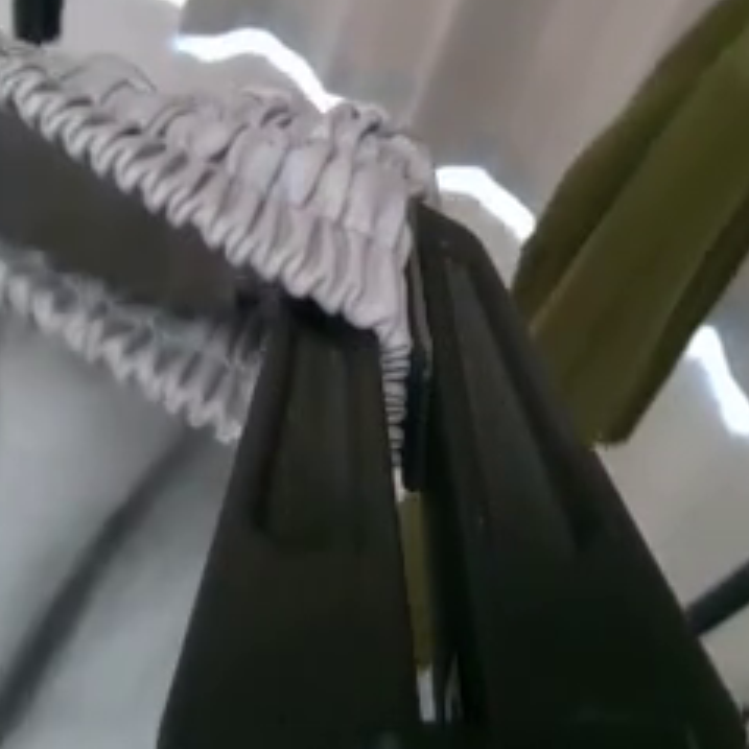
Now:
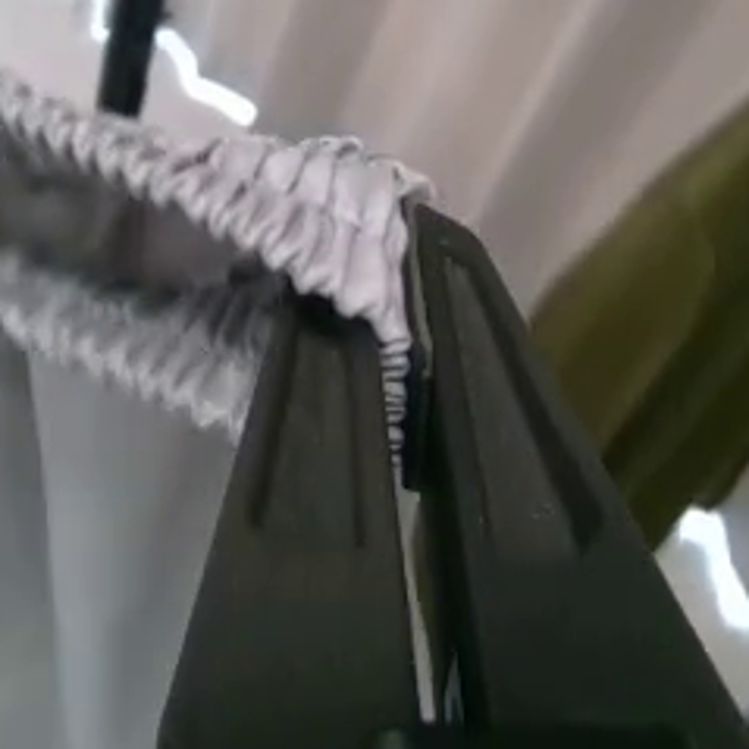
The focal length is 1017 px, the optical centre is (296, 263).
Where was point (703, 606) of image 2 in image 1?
[706, 417]
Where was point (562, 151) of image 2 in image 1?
out of view
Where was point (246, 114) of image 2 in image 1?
out of view
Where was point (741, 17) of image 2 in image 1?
out of view
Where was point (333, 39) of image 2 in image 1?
out of view
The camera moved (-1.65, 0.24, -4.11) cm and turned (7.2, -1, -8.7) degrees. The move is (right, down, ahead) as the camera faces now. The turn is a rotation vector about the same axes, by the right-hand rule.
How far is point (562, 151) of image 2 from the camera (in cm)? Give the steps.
Match in image 1: out of view, so can't triangulate
Depth by eye ≈ 136.9 cm
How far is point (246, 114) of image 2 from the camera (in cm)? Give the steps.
Match in image 1: out of view, so can't triangulate
Depth by eye ≈ 172.0 cm
